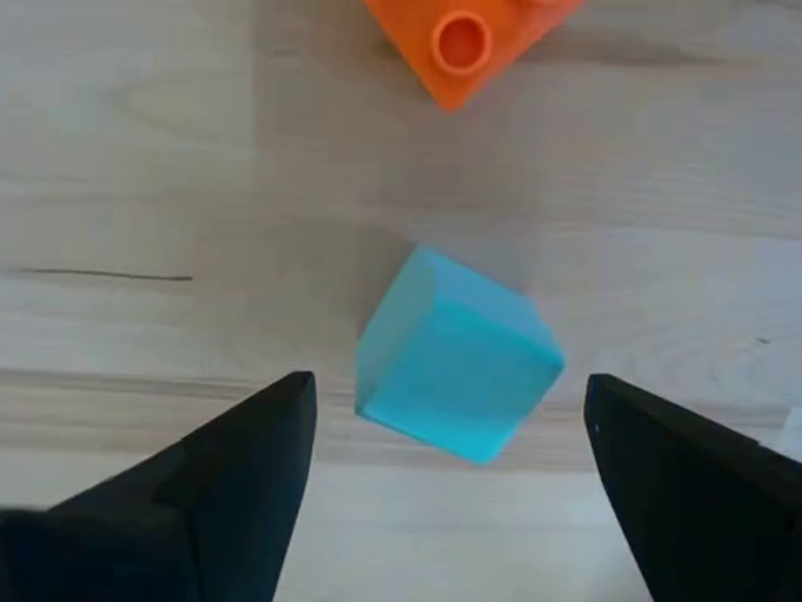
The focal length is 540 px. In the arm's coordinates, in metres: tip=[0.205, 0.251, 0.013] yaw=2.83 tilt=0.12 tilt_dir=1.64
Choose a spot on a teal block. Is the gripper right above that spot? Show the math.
Teal block: at (456, 355)
Going straight down, the gripper lands at: (457, 388)
Gap right in the image ≈ -0.001 m
Gap up in the image ≈ 0.012 m
Image right, in the arm's axes = (cos(yaw), sin(yaw)) = (cos(2.83), sin(2.83)) = (-0.952, 0.307)
Image up, in the arm's axes = (-sin(yaw), cos(yaw)) = (-0.307, -0.952)
Move = gap right * image right + gap up * image up = -0.001 * (-0.952, 0.307) + 0.012 * (-0.307, -0.952) = (-0.003, -0.012) m
Goal = tip + move = (0.205, 0.251) + (-0.003, -0.012) = (0.202, 0.239) m
Length of the move = sqrt((-0.003)^2 + (-0.012)^2) = 0.012 m
Lined up (within 0.02 m)? 0.012 < 0.02, so yes
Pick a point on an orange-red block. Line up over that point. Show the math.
Orange-red block: at (468, 39)
Going straight down, the gripper lands at: (457, 388)
Gap right in the image ≈ 0.001 m
Gap up in the image ≈ 0.063 m
Image right, in the arm's axes = (cos(yaw), sin(yaw)) = (cos(2.83), sin(2.83)) = (-0.952, 0.307)
Image up, in the arm's axes = (-sin(yaw), cos(yaw)) = (-0.307, -0.952)
Move = gap right * image right + gap up * image up = 0.001 * (-0.952, 0.307) + 0.063 * (-0.307, -0.952) = (-0.020, -0.060) m
Goal = tip + move = (0.205, 0.251) + (-0.020, -0.060) = (0.185, 0.191) m
Length of the move = sqrt((-0.020)^2 + (-0.060)^2) = 0.063 m
Lined up before the move (within 0.02 m)? 0.063 >= 0.02, so no
